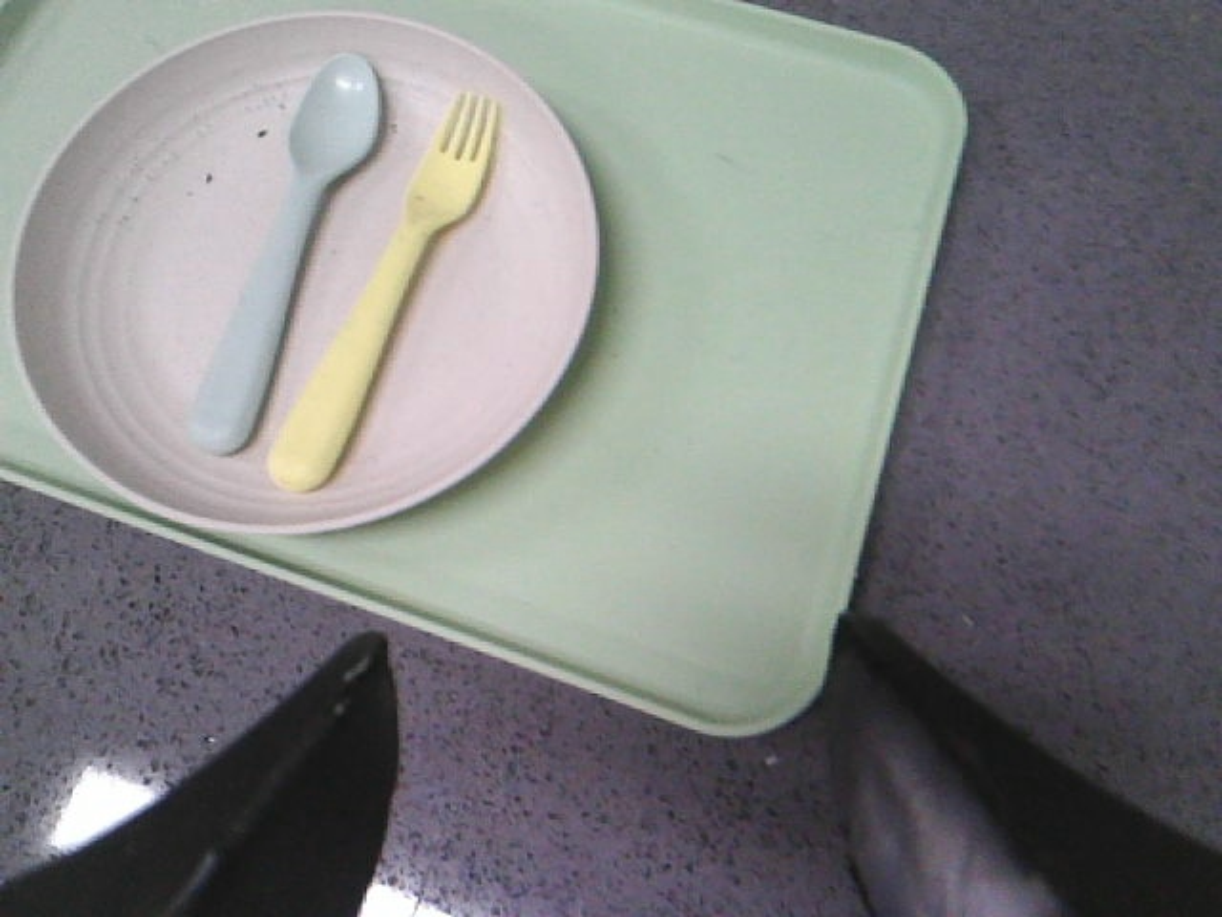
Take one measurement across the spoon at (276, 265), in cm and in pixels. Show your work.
True size ≈ 15.6 cm
Edges: (200, 448), (363, 60)
Size in the image = sqrt((363 - 200)^2 + (448 - 60)^2) = 421 px
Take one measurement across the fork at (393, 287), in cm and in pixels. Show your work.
True size ≈ 16.1 cm
Edges: (287, 490), (492, 99)
Size in the image = sqrt((492 - 287)^2 + (490 - 99)^2) = 441 px
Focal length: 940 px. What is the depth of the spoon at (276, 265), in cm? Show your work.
Distance from the camera = focal length * true size / size in the image = 940 * 15.6 / 421 = 34.8 cm
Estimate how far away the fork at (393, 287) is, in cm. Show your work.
Distance from the camera = focal length * true size / size in the image = 940 * 16.1 / 441 = 34.3 cm
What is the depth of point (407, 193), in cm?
34.5
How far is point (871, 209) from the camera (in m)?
0.351
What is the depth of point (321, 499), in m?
0.303
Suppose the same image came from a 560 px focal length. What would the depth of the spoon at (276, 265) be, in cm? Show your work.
Distance from the camera = focal length * true size / size in the image = 560 * 15.6 / 421 = 20.8 cm
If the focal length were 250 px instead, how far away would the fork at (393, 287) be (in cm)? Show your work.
Distance from the camera = focal length * true size / size in the image = 250 * 16.1 / 441 = 9.1 cm
